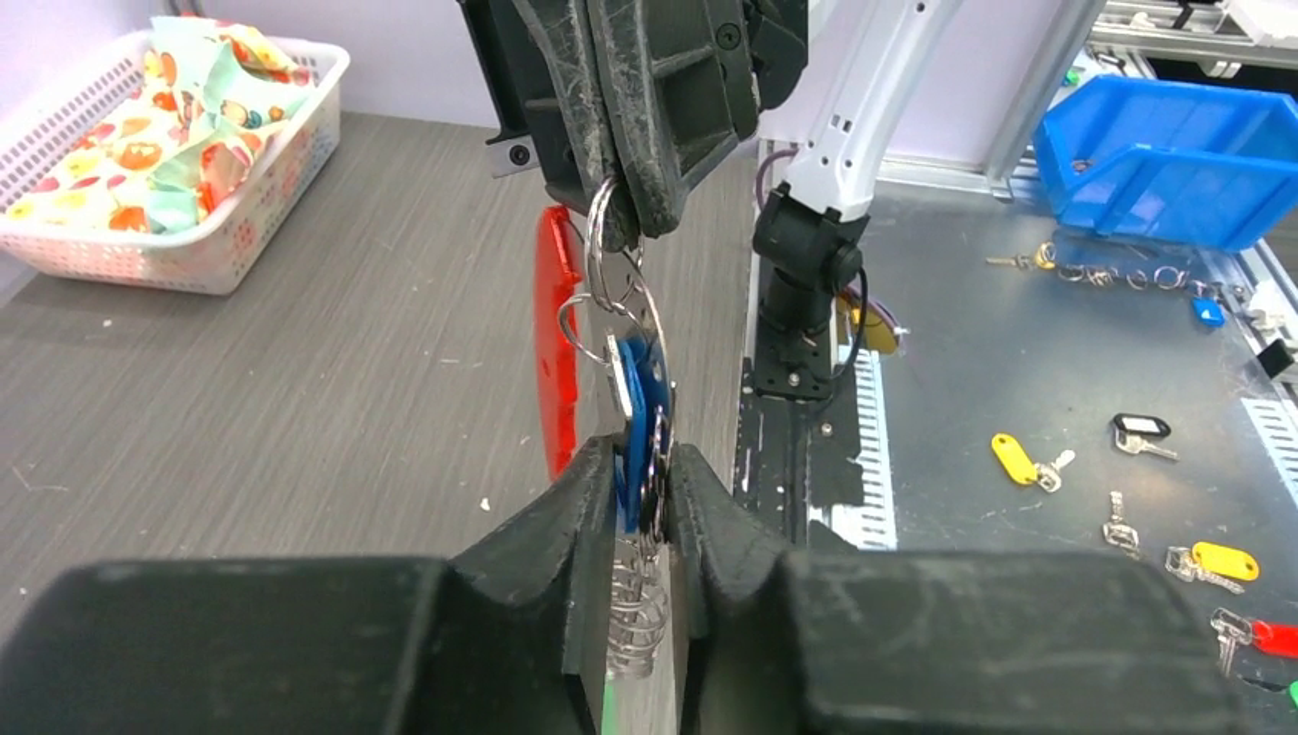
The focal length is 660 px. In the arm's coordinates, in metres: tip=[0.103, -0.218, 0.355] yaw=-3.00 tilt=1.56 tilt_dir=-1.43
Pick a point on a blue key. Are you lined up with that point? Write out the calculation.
Blue key: pixel (635, 401)
Going straight down, the gripper lands at: (637, 450)
Gap right in the picture ≈ -0.001 m
Gap up in the picture ≈ -0.004 m
Picture right, in the arm's axes = (cos(yaw), sin(yaw)) = (cos(-3.00), sin(-3.00)) = (-0.990, -0.141)
Picture up, in the arm's axes = (-sin(yaw), cos(yaw)) = (0.141, -0.990)
Move = gap right × picture right + gap up × picture up = -0.001 × (-0.990, -0.141) + (-0.004) × (0.141, -0.990) = (0.000, 0.004) m
Target = tip + move = (0.103, -0.218) + (0.000, 0.004) = (0.103, -0.214) m
Length of the move = √(0.000² + 0.004²) = 0.004 m
Lined up (within 0.02 m)? 0.004 < 0.02, so yes
